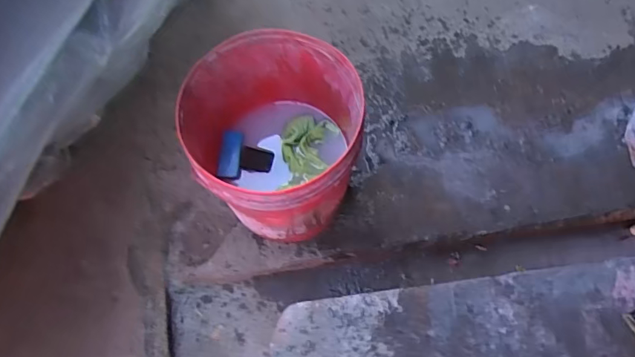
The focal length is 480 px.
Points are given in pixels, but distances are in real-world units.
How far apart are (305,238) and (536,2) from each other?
925 mm

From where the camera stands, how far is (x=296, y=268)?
3.553 ft

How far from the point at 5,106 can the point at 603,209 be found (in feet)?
3.980

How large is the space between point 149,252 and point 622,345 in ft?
3.084

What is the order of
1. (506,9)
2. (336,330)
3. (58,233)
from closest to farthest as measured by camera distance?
1. (336,330)
2. (58,233)
3. (506,9)

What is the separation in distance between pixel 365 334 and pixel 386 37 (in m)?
0.893

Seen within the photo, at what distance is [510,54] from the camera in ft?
4.105

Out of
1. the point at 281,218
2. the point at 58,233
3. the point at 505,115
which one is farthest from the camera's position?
the point at 505,115

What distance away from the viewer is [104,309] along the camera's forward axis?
3.681 ft

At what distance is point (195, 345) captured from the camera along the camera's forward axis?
1.081 m

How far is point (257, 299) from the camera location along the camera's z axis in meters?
1.104

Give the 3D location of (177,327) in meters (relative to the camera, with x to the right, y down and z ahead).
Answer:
(-0.316, 0.336, 1.080)

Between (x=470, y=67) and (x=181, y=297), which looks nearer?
(x=181, y=297)

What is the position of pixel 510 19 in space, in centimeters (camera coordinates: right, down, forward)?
(52.3, -43.1, 129.8)

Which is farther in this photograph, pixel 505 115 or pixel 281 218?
pixel 505 115

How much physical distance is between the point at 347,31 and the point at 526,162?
574mm

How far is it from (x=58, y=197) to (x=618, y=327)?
1.089m

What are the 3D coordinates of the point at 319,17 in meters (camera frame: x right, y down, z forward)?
(0.006, -0.445, 1.319)

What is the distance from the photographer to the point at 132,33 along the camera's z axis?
3.516 ft

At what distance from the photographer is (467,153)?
1.159 m

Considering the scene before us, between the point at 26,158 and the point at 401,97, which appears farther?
the point at 401,97

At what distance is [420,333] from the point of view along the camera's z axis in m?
0.616

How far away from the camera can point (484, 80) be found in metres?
1.223
